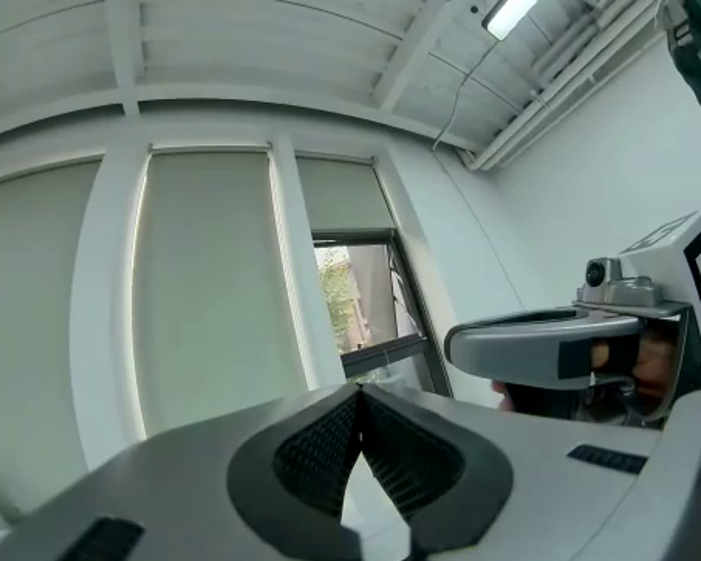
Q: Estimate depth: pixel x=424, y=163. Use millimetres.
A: It's roughly 1639 mm from the lens.
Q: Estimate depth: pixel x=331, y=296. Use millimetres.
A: It's roughly 1413 mm from the lens.
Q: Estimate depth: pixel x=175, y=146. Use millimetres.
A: It's roughly 1042 mm from the lens.
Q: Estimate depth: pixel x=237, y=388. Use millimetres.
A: It's roughly 878 mm from the lens.
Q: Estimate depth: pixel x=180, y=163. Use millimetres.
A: It's roughly 1068 mm from the lens.
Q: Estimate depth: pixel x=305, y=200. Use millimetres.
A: It's roughly 1304 mm from the lens.
